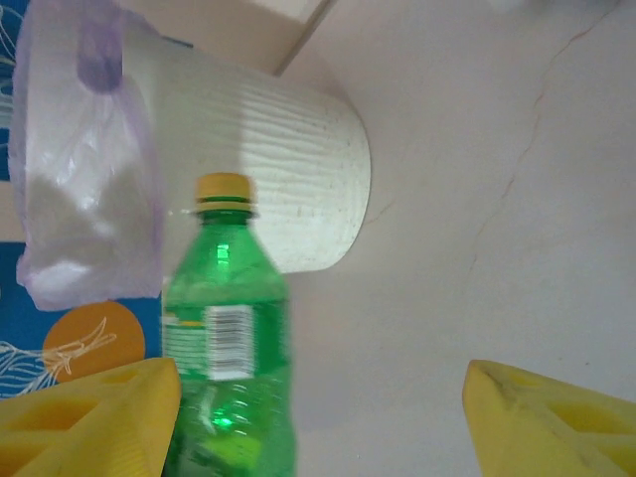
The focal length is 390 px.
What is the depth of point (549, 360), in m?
0.25
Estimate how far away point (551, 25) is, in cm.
26.0
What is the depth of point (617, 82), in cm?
22.6
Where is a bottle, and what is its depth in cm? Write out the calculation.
Pixel: (226, 323)
Opposite edges: (164, 325), (288, 324)
Size in pixels = sqrt((288 - 164)**2 + (325 - 324)**2) = 124 px
Actual size ~ 5.6 cm
Distance from the camera = focal length * actual size / size in pixels = 390 * 5.6 / 124 = 17.6 cm
